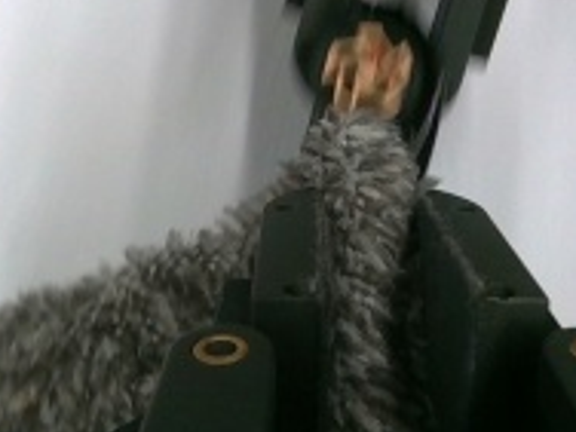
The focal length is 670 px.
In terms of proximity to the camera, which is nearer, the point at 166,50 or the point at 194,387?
the point at 194,387

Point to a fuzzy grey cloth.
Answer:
(166,323)

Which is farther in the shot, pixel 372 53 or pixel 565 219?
pixel 565 219

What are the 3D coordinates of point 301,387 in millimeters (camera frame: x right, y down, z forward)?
(2, 20, 77)

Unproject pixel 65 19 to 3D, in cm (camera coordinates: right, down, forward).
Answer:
(-6.7, -5.9, 20.1)

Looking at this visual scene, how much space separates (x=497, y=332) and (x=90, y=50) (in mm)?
162

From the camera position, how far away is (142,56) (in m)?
0.20

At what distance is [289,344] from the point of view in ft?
0.25

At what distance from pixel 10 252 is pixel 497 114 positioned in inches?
5.69

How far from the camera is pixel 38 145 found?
7.57 inches

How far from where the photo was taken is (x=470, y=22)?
0.14 meters

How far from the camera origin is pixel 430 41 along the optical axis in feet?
0.49

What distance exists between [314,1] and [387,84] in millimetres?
25

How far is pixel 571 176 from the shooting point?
0.19 meters

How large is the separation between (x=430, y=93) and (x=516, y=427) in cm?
9.1

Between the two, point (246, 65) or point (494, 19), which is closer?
point (494, 19)

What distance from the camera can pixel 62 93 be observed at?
0.20m

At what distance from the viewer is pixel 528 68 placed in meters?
0.20
